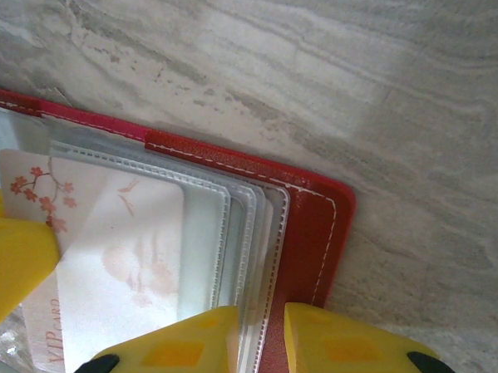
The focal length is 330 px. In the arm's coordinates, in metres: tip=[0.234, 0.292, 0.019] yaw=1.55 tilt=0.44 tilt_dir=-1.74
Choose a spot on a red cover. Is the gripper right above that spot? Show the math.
Red cover: pixel (312, 229)
Where the gripper would land: (264, 318)
Error right in the picture ≈ 0.012 m
Error up in the picture ≈ 0.030 m
Picture right, in the arm's axes = (cos(yaw), sin(yaw)) = (cos(1.55), sin(1.55)) = (0.021, 1.000)
Picture up, in the arm's axes = (-sin(yaw), cos(yaw)) = (-1.000, 0.021)
Move = error right * picture right + error up * picture up = 0.012 * (0.021, 1.000) + 0.030 * (-1.000, 0.021) = (-0.030, 0.013) m
Target = tip + move = (0.234, 0.292) + (-0.030, 0.013) = (0.204, 0.305) m
Distance to move = sqrt((-0.030)^2 + 0.013^2) = 0.033 m
Lined up (within 0.02 m)? 0.033 >= 0.02, so no
